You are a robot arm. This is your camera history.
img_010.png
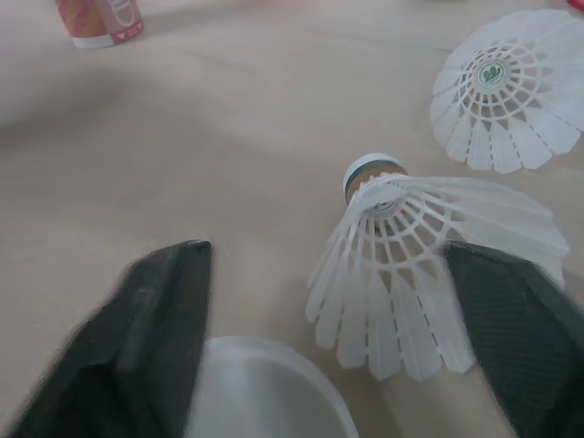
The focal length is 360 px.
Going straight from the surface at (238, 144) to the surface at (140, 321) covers 15cm.
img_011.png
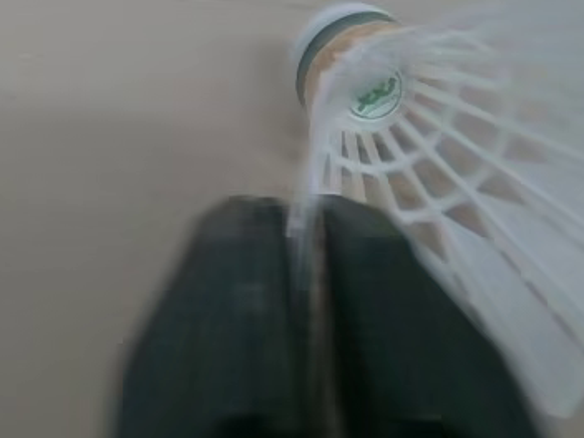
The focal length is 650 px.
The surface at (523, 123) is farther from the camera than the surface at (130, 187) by 2cm.
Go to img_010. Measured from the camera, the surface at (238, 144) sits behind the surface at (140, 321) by 14cm.
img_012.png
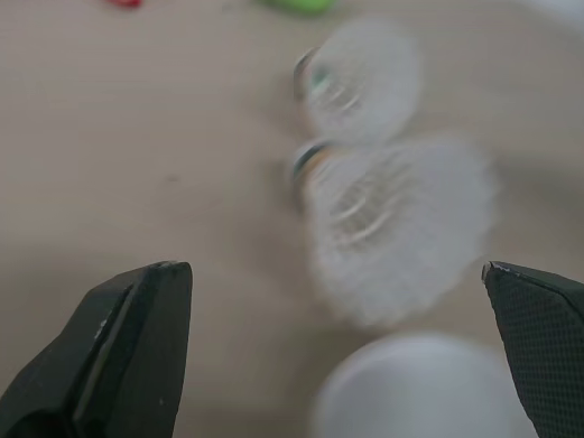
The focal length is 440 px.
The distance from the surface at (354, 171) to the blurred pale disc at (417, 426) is 9cm.
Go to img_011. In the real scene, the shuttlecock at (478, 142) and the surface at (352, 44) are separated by 3cm, point to point.
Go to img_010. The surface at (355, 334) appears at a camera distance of 11cm.
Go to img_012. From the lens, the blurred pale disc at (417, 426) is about 12cm away.
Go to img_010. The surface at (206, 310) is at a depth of 9cm.
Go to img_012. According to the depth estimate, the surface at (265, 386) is 12cm from the camera.
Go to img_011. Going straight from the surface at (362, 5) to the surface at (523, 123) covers 5cm.
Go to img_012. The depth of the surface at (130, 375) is 6cm.
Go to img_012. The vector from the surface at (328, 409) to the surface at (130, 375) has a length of 7cm.
